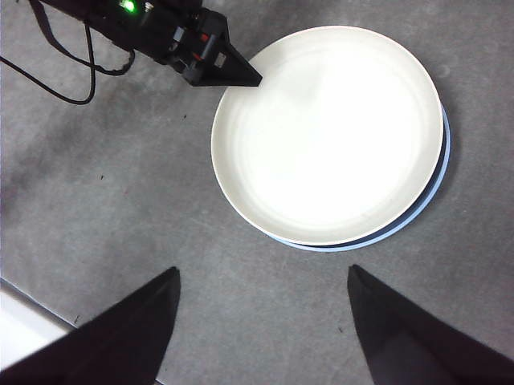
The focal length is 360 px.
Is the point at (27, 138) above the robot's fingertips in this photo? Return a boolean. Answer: True
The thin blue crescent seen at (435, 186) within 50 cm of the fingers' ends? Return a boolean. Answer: True
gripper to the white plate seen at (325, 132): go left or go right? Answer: right
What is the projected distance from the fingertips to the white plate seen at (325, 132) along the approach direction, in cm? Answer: 24.3
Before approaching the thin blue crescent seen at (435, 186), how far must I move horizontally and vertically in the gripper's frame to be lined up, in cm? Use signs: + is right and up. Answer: 14.0, -3.2
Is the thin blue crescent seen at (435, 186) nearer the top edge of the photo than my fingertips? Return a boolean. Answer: True
